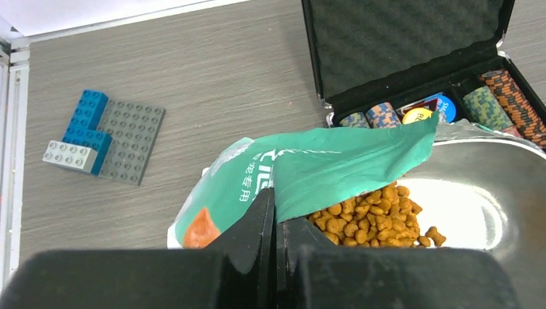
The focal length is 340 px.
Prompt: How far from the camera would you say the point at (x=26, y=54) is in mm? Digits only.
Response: 607

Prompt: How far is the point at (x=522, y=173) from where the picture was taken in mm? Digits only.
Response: 158

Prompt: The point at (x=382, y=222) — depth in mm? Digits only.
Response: 162

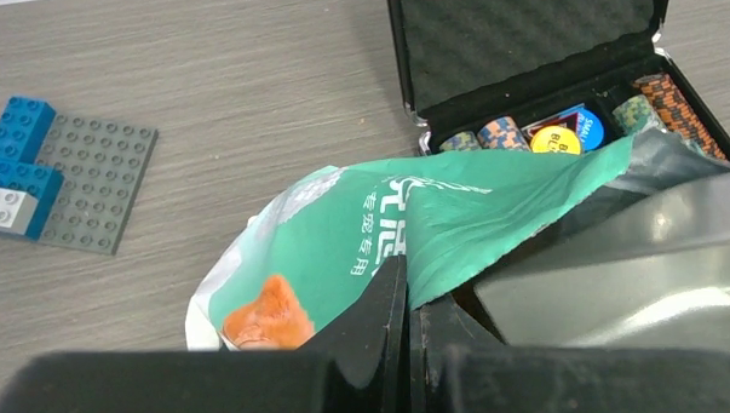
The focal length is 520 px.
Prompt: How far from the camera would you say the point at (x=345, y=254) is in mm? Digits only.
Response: 195

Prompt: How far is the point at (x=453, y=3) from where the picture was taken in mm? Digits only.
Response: 445

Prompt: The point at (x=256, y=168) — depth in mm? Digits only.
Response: 524

